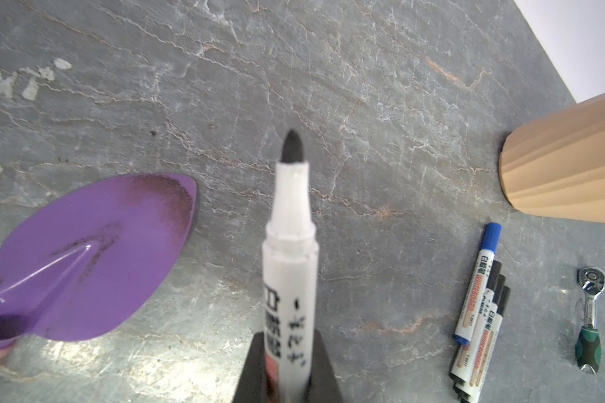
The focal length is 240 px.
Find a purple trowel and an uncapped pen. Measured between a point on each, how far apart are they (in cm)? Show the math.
Purple trowel: pixel (89, 259), depth: about 12.3 cm
Uncapped pen: pixel (290, 240), depth: about 5.3 cm
Offset in the image plane: about 10.1 cm
Depth offset = 12.3 - 5.3 = 7.0 cm
Distance = sqrt(offset in the image plane^2 + depth offset^2) = sqrt(10.1^2 + 7.0^2) = 12.3 cm
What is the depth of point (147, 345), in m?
0.151
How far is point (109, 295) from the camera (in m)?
0.121
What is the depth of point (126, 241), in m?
0.131
